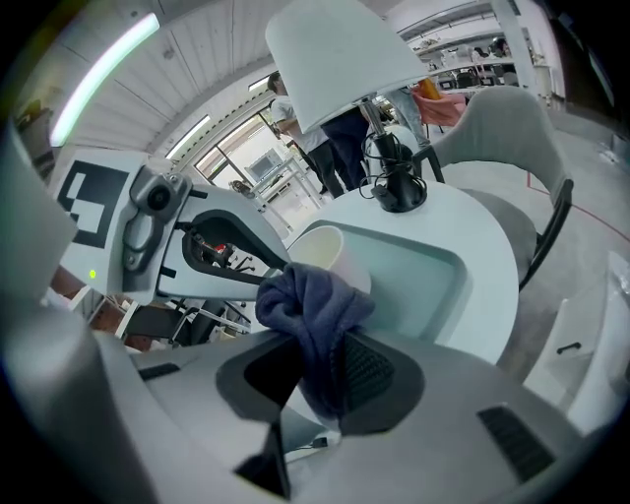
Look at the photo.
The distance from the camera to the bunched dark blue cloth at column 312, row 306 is 0.093 metres.
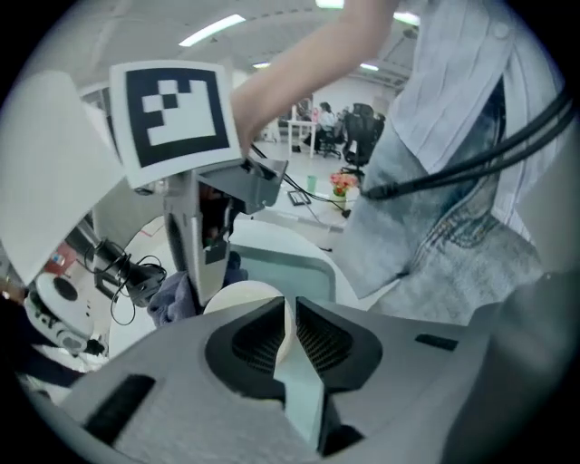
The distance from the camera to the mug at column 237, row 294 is 0.106 metres.
